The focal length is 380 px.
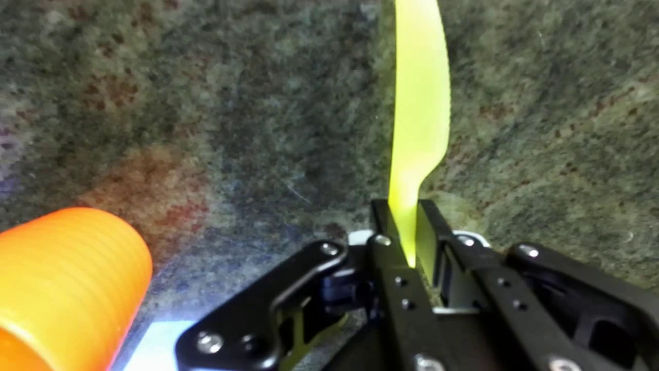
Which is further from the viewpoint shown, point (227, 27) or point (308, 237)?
point (308, 237)

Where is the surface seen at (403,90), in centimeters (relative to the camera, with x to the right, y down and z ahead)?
(2.9, -3.8, 15.1)

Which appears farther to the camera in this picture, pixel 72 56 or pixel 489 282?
pixel 72 56

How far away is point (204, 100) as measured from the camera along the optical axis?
0.17 m

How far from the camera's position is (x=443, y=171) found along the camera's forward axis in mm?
182

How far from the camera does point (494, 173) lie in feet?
0.60

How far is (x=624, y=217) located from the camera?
195 mm

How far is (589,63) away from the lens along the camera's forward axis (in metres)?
0.17

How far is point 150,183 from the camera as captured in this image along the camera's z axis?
17.8cm

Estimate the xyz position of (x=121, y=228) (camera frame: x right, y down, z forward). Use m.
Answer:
(-0.097, 0.019, 0.174)

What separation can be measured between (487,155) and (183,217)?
0.15 metres

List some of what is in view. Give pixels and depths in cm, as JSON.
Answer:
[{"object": "yellow knife", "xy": [421, 87], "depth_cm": 14.9}]

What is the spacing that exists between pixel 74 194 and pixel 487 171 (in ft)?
0.65

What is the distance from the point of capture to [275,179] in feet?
0.59

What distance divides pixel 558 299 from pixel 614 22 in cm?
12.8

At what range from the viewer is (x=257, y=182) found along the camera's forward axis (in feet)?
0.59

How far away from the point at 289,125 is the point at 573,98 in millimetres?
130

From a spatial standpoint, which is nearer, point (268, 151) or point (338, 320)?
point (338, 320)
